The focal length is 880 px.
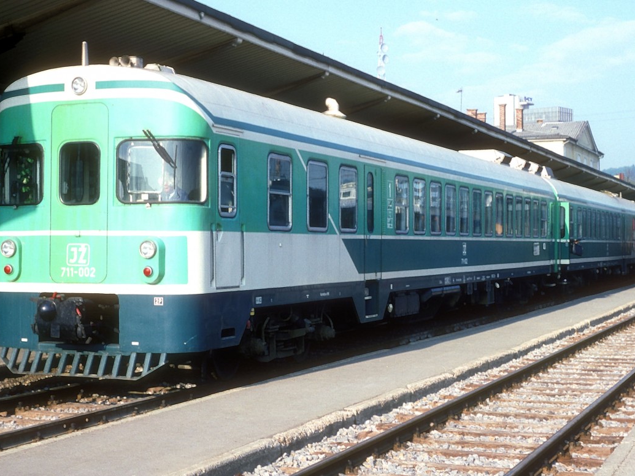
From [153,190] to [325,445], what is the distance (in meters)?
3.41

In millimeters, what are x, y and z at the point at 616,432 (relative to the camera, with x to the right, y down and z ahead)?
(2795, 1813, 8260)

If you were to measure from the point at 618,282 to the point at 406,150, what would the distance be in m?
24.8

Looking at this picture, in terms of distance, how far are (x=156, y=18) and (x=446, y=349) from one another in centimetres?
624

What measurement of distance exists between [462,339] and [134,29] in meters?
7.08

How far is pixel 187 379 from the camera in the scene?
35.8 ft

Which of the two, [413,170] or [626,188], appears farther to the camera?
[626,188]

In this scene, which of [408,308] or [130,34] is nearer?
[130,34]

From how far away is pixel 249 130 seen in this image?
9980mm

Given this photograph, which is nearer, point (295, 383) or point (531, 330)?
point (295, 383)

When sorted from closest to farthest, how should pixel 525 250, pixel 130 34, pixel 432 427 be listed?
1. pixel 432 427
2. pixel 130 34
3. pixel 525 250

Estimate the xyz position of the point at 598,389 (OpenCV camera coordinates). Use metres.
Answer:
(3.38, 1.82, 10.65)

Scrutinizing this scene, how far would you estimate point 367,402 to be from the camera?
845cm

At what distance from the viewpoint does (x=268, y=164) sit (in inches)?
408

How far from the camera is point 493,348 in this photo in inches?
520

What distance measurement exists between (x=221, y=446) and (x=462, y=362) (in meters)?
5.61

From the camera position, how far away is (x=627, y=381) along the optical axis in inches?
418

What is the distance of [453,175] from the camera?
1677 centimetres

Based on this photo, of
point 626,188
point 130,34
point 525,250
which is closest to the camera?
point 130,34

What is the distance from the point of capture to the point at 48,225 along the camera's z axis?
958 centimetres

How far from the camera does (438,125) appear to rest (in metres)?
22.7

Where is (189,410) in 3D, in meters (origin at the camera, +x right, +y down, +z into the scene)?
(-1.18, 1.59, 8.11)

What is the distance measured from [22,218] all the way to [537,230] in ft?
51.7
